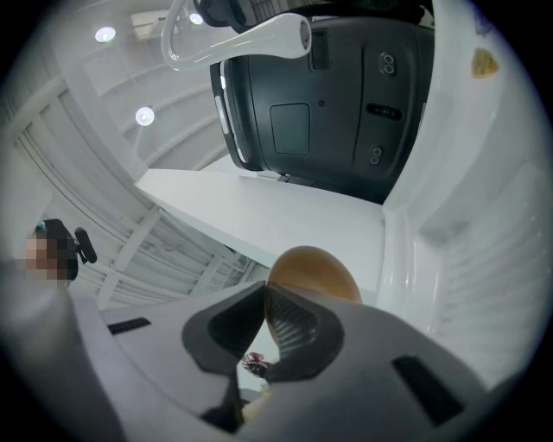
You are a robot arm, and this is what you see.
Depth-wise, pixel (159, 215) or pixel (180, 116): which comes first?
pixel (159, 215)

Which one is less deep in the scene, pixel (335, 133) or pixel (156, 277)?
pixel (335, 133)

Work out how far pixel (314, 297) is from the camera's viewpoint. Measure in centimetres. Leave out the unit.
7.8

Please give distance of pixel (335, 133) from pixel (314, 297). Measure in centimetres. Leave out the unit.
38.7

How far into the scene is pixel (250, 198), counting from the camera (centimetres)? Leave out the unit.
41.8

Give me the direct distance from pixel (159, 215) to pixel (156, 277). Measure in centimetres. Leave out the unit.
118.3

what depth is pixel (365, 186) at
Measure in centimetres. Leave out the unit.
35.7

